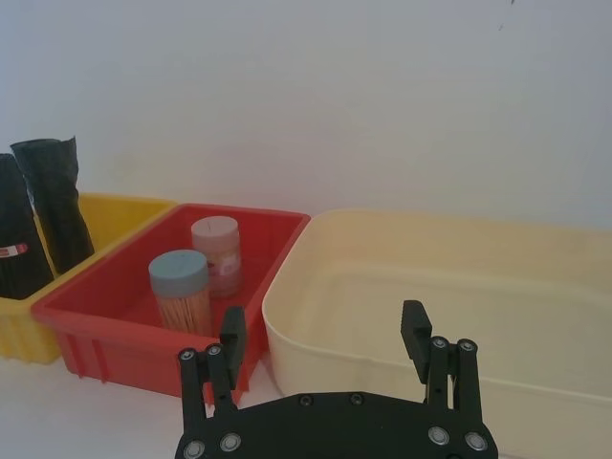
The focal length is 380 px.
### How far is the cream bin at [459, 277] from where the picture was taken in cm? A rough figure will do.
44 cm

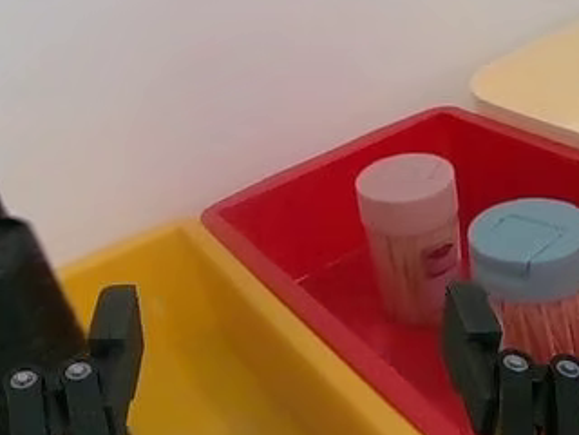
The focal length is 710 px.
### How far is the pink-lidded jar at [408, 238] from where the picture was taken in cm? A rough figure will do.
37 cm

